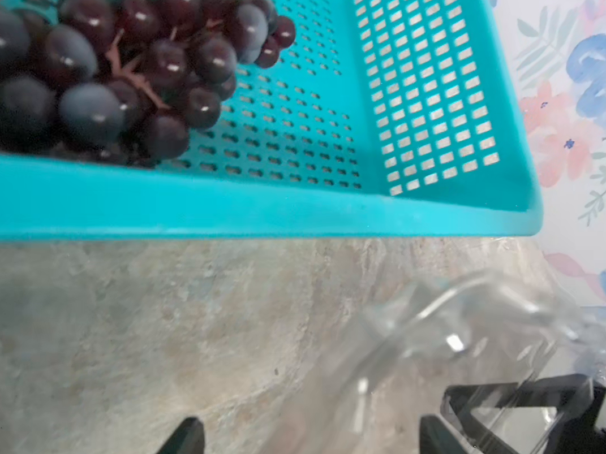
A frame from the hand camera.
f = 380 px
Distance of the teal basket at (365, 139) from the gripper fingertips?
The teal basket at (365, 139) is 23.4 cm away.
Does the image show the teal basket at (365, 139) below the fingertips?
No.
